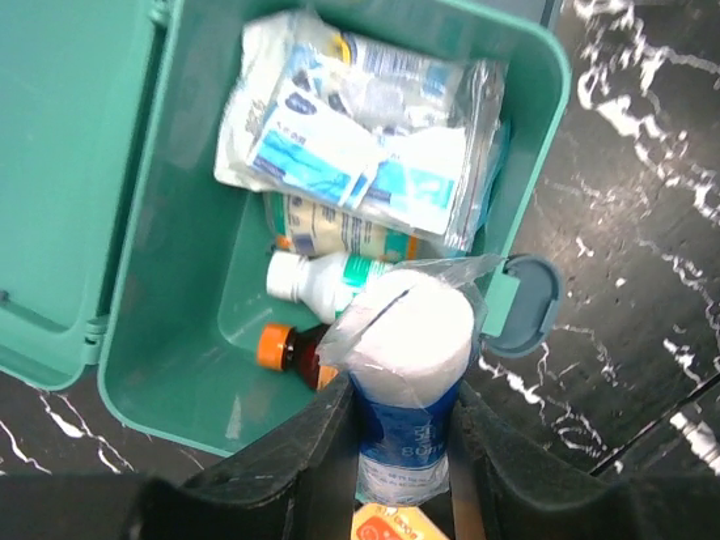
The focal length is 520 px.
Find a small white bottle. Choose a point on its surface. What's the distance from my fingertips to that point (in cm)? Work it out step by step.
Where the fingertips would meet: at (403, 382), depth ≈ 14.9 cm
Small white bottle: at (327, 281), depth ≈ 29.8 cm
Forward = object depth − fingertip depth = 29.8 − 14.9 = 14.9 cm
Right of the fingertips ≈ -4.5 cm
Down from the fingertips ≈ -4.0 cm
Total distance = √(forward² + right² + down²) = √(14.9² + (-4.5)² + (-4.0)²) = 16.1 cm
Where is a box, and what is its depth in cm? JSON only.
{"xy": [135, 258], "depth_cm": 22.2}
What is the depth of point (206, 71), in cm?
22.9
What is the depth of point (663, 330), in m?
0.35
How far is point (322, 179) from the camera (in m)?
0.24
